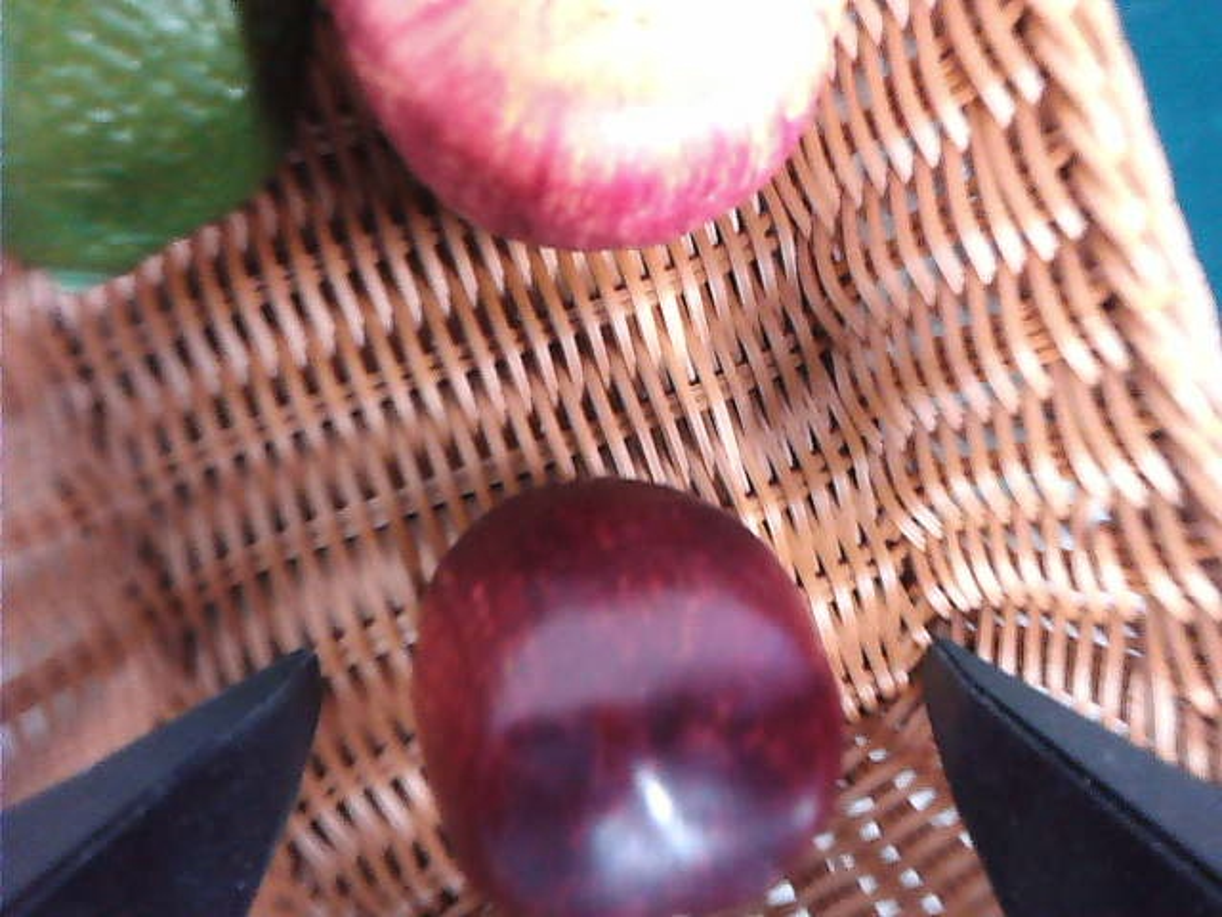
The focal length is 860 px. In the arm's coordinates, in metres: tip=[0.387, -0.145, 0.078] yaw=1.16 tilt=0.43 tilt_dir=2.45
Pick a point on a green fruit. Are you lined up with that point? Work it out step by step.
Green fruit: pixel (126, 113)
Where the gripper would land: (632, 668)
Error right in the image ≈ -0.066 m
Error up in the image ≈ 0.074 m
Image right, in the arm's axes = (cos(yaw), sin(yaw)) = (cos(1.16), sin(1.16)) = (0.399, 0.917)
Image up, in the arm's axes = (-sin(yaw), cos(yaw)) = (-0.917, 0.399)
Move = error right * image right + error up * image up = -0.066 * (0.399, 0.917) + 0.074 * (-0.917, 0.399) = (-0.094, -0.031) m
New position = tip + move = (0.387, -0.145) + (-0.094, -0.031) = (0.293, -0.176) m
Distance to move = sqrt((-0.094)^2 + (-0.031)^2) = 0.099 m
Lined up (within 0.02 m)? 0.099 >= 0.02, so no
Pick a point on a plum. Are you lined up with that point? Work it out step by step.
Plum: pixel (631, 698)
Where the gripper would land: (632, 668)
Error right in the image ≈ -0.002 m
Error up in the image ≈ -0.001 m
Image right, in the arm's axes = (cos(yaw), sin(yaw)) = (cos(1.16), sin(1.16)) = (0.399, 0.917)
Image up, in the arm's axes = (-sin(yaw), cos(yaw)) = (-0.917, 0.399)
Move = error right * image right + error up * image up = -0.002 * (0.399, 0.917) + (-0.001) * (-0.917, 0.399) = (0.000, -0.002) m
New position = tip + move = (0.387, -0.145) + (0.000, -0.002) = (0.387, -0.147) m
Distance to move = sqrt(0.000^2 + (-0.002)^2) = 0.002 m
Lined up (within 0.02 m)? 0.002 < 0.02, so yes
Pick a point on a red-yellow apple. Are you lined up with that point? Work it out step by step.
Red-yellow apple: pixel (590, 106)
Where the gripper would land: (632, 668)
Error right in the image ≈ -0.007 m
Error up in the image ≈ 0.069 m
Image right, in the arm's axes = (cos(yaw), sin(yaw)) = (cos(1.16), sin(1.16)) = (0.399, 0.917)
Image up, in the arm's axes = (-sin(yaw), cos(yaw)) = (-0.917, 0.399)
Move = error right * image right + error up * image up = -0.007 * (0.399, 0.917) + 0.069 * (-0.917, 0.399) = (-0.066, 0.021) m
New position = tip + move = (0.387, -0.145) + (-0.066, 0.021) = (0.321, -0.124) m
Distance to move = sqrt((-0.066)^2 + 0.021^2) = 0.069 m
Lined up (within 0.02 m)? 0.069 >= 0.02, so no
